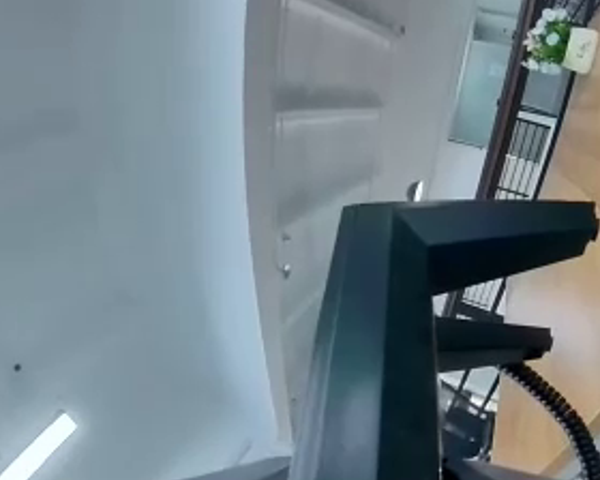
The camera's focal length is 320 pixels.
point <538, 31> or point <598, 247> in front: point <598, 247>
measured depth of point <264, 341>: 2.38 m
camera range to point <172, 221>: 2.41 m
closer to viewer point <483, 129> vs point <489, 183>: point <489, 183>
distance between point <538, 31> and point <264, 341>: 2.35 m
